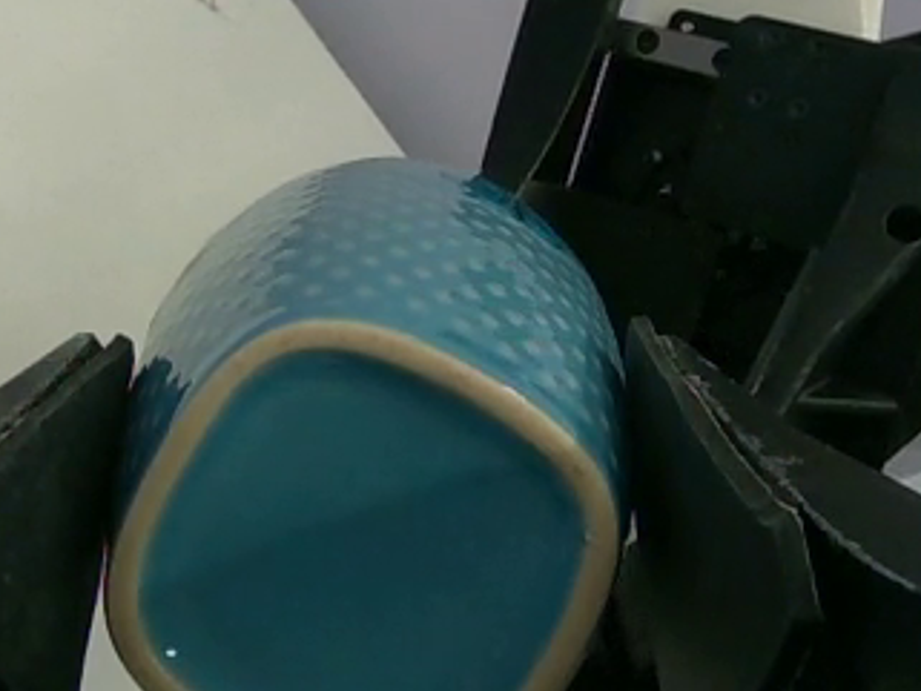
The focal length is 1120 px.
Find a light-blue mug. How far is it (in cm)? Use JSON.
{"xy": [371, 529], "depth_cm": 12.2}
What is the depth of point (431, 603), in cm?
12.3
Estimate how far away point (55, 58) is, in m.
0.66
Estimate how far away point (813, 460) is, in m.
0.10
